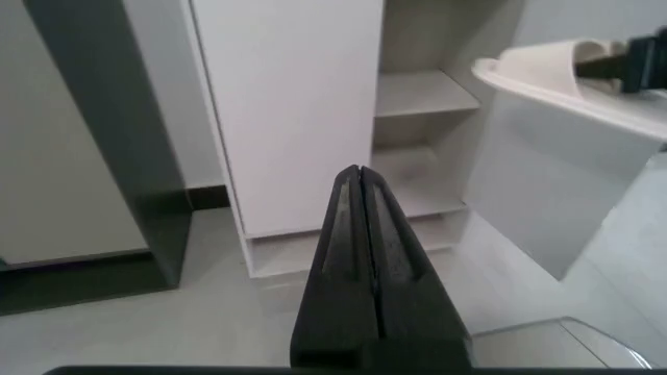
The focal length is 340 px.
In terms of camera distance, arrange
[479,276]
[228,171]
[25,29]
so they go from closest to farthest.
1. [25,29]
2. [228,171]
3. [479,276]

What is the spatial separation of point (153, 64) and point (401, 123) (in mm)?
496

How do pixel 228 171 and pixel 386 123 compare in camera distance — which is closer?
pixel 228 171

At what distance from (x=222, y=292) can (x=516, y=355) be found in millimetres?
489

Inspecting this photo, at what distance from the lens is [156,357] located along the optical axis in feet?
1.81

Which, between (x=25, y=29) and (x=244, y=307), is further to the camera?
(x=244, y=307)

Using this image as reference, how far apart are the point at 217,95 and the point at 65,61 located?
0.17m

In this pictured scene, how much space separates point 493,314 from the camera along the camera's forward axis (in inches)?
24.26

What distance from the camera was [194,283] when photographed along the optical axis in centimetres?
65.3

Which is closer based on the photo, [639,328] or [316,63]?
[316,63]

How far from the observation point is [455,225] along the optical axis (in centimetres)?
70.0

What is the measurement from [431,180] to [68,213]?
2.013 ft

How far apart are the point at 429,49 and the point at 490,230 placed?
1.378 ft

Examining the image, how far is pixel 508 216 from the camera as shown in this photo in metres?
0.56

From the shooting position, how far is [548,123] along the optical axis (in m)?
0.45

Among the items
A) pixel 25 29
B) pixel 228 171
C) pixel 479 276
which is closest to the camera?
pixel 25 29

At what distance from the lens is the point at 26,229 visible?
49.1cm

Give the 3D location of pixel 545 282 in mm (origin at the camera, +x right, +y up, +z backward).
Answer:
(423, -175, -668)

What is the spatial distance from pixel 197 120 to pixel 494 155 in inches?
21.59

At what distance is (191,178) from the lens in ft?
2.49

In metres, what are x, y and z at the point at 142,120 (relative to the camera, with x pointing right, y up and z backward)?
(-0.316, 0.123, -0.566)

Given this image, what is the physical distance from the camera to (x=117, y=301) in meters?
0.62

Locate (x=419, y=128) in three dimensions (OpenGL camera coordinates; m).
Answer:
(0.196, 0.145, -0.758)
